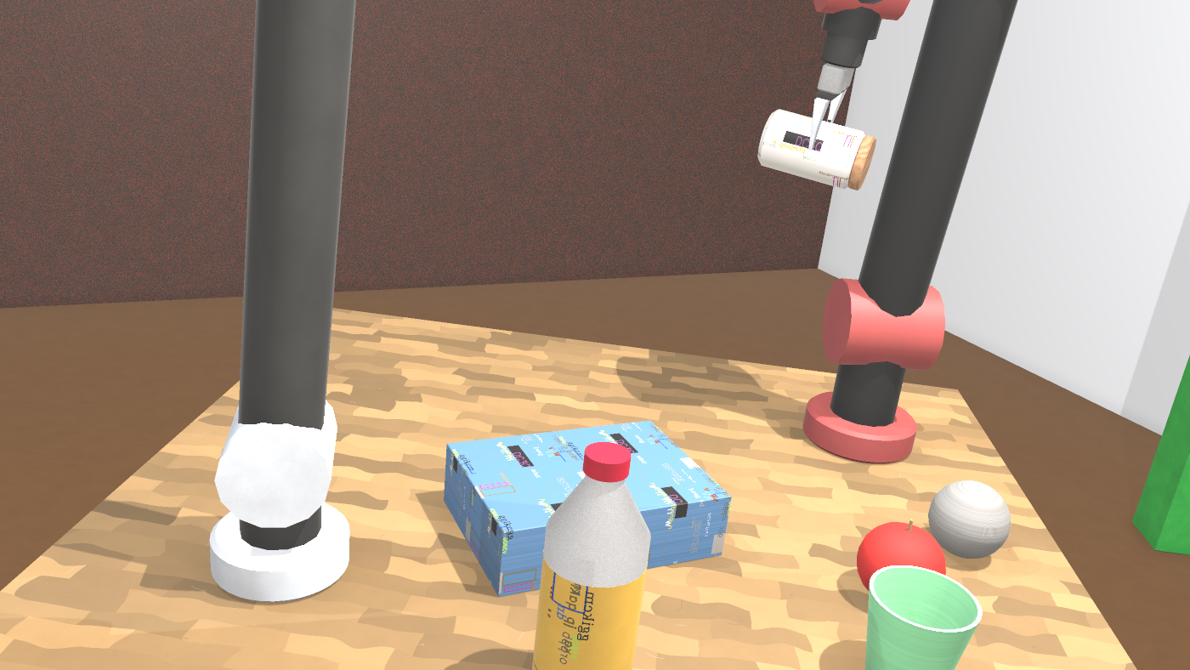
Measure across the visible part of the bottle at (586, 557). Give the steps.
True size ≈ 6.8 cm
Edges: (543, 553), (647, 563)
Size in the image = √((647 - 543)² + (563 - 553)²) = 104 px
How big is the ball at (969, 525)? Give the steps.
True size ≈ 7.0 cm
Edges: (969, 480), (969, 558)
Size in the image = 558 - 480 = 78 px
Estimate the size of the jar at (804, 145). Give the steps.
True size ≈ 15.1 cm
Edges: (762, 134), (869, 164)
Size in the image = √((869 - 762)² + (164 - 134)²) = 111 px
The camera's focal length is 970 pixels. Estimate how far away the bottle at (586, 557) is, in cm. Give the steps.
Distance from the camera = focal length × true size / size in the image = 970 × 6.8 / 104 = 63.4 cm
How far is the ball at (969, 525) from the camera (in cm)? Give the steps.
Distance from the camera = focal length × true size / size in the image = 970 × 7.0 / 78 = 87.1 cm
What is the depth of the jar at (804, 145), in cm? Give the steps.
Distance from the camera = focal length × true size / size in the image = 970 × 15.1 / 111 = 132.0 cm
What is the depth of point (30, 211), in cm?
347.3
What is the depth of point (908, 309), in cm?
102.9
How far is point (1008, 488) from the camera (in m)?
1.05
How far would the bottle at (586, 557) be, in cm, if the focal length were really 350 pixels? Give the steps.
Distance from the camera = focal length × true size / size in the image = 350 × 6.8 / 104 = 22.9 cm
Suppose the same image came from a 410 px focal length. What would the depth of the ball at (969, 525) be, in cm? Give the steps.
Distance from the camera = focal length × true size / size in the image = 410 × 7.0 / 78 = 36.8 cm
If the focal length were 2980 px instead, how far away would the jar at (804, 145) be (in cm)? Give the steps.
Distance from the camera = focal length × true size / size in the image = 2980 × 15.1 / 111 = 405.4 cm
